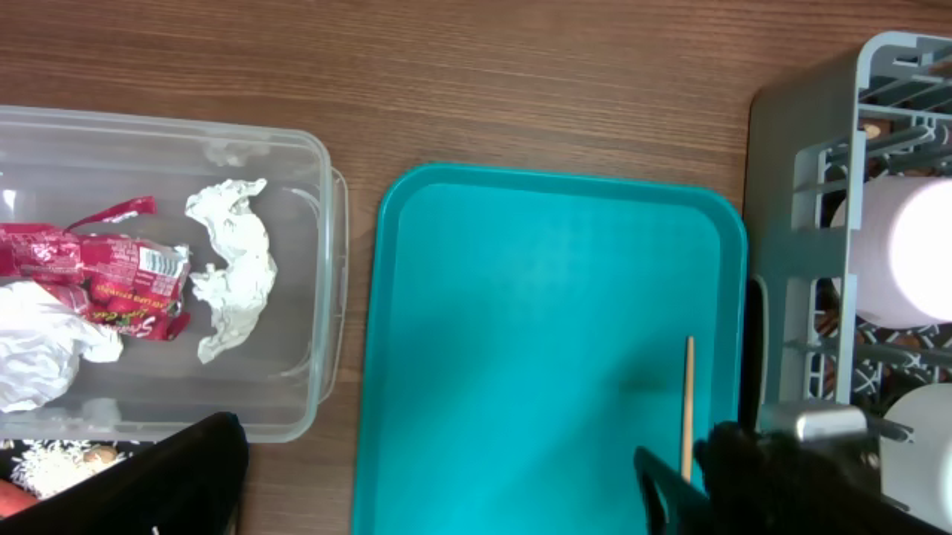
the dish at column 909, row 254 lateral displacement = Right by 29.4 centimeters.
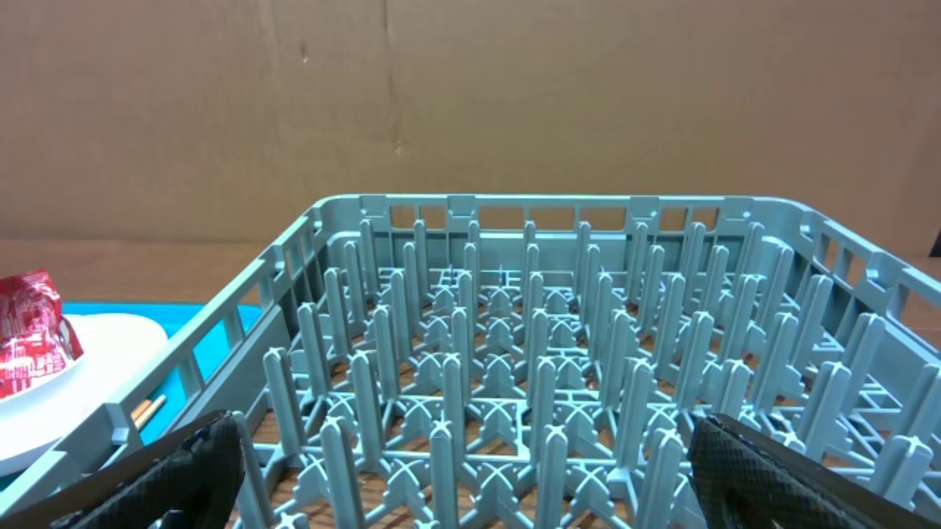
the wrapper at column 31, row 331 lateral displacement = Left by 33.5 centimeters.
